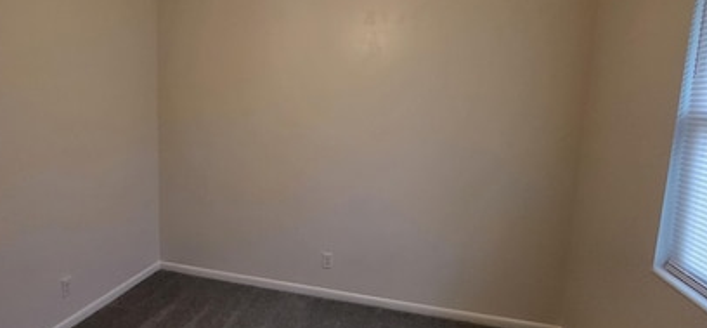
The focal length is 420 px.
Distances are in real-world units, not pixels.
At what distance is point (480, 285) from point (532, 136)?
1032 mm

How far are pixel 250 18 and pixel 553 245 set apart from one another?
252 cm

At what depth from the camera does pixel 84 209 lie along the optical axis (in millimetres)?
2483

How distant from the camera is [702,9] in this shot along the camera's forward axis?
182 cm

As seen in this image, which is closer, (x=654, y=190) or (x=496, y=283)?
(x=654, y=190)

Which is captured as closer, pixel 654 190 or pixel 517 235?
pixel 654 190

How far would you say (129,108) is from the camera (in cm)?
284

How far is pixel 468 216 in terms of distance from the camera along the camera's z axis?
9.77ft

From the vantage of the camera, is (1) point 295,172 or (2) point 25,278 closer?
(2) point 25,278

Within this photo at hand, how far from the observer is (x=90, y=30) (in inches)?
95.0

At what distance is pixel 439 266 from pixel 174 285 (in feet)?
6.52

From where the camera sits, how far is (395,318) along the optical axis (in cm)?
302

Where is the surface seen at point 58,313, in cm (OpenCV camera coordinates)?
(-181, 92, 232)

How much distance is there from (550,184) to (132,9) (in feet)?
9.87

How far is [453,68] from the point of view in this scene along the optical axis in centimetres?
284

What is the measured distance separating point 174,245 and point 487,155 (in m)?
2.49

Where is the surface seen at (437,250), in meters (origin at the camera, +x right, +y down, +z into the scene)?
(0.54, 0.59, 3.04)

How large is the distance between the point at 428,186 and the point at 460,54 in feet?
2.84

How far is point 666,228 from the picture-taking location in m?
1.96

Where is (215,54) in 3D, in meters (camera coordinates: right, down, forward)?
(-1.05, -0.82, 3.05)

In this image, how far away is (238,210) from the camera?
3.23 metres
